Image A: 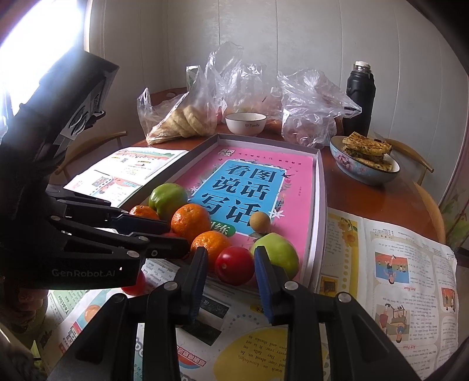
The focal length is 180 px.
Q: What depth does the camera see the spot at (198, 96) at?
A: 0.416 meters
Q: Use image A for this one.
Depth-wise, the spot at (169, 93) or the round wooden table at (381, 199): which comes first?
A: The round wooden table at (381, 199)
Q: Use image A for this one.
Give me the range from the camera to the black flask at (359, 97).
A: 0.376 meters
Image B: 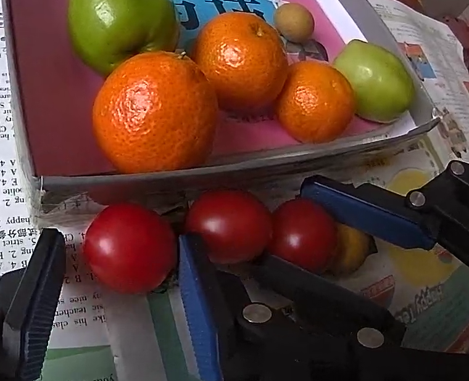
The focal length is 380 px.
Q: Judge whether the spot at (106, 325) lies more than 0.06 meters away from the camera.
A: Yes
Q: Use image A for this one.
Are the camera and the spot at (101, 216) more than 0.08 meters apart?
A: Yes
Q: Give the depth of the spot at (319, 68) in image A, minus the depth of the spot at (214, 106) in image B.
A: 0.628 meters
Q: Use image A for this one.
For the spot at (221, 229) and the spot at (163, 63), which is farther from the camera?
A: The spot at (163, 63)
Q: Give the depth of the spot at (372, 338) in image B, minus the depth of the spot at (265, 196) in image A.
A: -0.167 meters
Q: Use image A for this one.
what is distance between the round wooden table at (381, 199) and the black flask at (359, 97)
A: 0.358 meters
